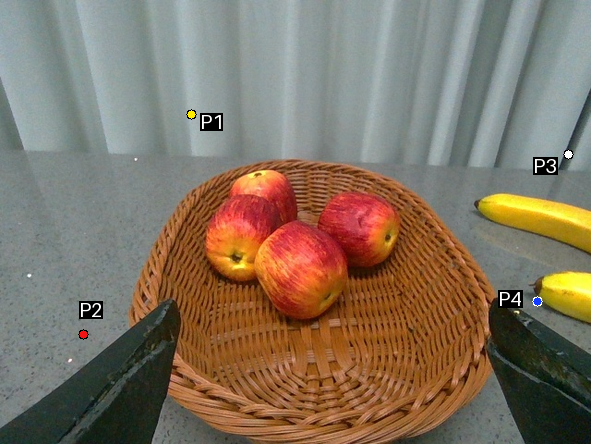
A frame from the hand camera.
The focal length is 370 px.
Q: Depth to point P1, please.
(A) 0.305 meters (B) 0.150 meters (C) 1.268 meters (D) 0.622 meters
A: D
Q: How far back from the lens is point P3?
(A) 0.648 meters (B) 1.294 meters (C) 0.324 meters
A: A
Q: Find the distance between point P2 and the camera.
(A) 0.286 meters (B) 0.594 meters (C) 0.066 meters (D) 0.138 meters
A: A
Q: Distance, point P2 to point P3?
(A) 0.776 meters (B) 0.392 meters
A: A
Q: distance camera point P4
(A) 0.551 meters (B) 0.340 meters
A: B
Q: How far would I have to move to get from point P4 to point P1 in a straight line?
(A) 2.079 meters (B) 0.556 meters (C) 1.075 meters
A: B
